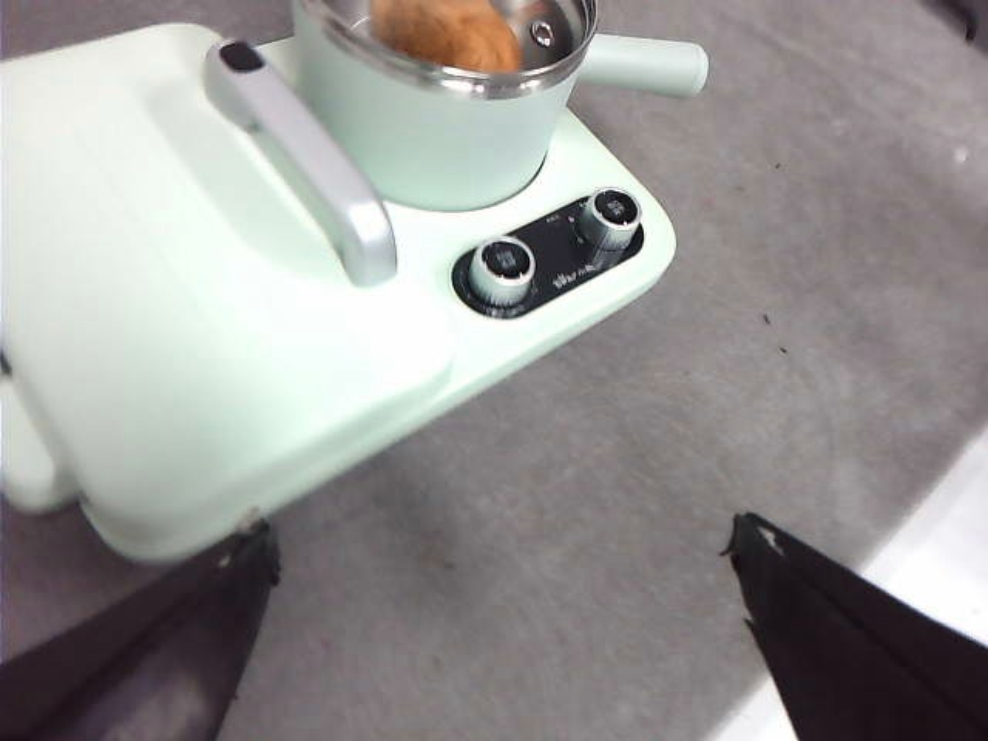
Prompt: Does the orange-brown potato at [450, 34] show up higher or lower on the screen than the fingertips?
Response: Higher.

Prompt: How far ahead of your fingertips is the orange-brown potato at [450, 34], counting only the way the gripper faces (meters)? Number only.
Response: 0.287

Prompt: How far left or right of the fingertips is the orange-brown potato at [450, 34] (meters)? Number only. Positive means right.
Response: -0.029

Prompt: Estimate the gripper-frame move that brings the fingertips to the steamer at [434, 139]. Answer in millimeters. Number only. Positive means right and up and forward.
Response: -37, 57, 265

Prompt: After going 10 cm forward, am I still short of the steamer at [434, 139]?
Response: Yes.

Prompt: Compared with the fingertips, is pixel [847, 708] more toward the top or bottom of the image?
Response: Bottom.

